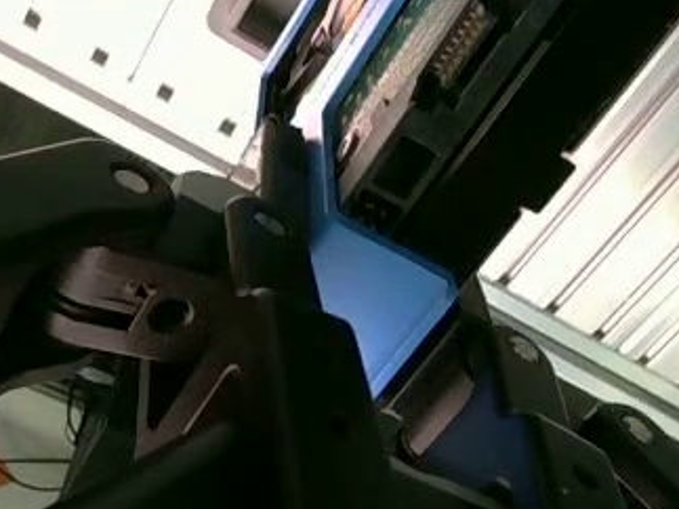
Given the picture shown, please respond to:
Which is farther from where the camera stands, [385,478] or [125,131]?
[125,131]

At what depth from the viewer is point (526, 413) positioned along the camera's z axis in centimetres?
11.1

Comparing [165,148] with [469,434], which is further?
[165,148]

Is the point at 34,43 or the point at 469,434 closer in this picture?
the point at 469,434

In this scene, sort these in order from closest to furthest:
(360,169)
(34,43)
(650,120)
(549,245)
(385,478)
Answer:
(385,478), (360,169), (34,43), (650,120), (549,245)

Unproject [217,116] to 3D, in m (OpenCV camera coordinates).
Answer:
(-0.069, -0.078, 0.471)

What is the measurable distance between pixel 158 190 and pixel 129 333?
1.9 cm

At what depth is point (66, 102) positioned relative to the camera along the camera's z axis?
0.46m

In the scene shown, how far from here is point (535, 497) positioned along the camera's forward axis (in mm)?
94

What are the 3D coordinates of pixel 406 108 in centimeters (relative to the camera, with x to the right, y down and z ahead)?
(1.0, -2.1, 12.3)

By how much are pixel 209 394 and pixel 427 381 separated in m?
0.05

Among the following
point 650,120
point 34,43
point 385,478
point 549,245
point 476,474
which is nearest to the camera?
point 385,478

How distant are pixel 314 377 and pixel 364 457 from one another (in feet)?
0.04

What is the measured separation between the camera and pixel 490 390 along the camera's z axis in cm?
11.7

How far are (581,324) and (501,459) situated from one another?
0.47 meters

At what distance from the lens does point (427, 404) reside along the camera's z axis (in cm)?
13.1

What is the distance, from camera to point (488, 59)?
0.390 ft

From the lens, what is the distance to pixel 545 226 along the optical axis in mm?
511

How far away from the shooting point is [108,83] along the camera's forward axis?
460 mm

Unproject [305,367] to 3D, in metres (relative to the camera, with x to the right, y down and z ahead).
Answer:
(-0.004, 0.012, 0.088)

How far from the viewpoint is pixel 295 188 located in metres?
0.14

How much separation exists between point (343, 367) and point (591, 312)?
482 mm

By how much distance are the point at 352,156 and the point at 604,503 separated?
6.8 centimetres
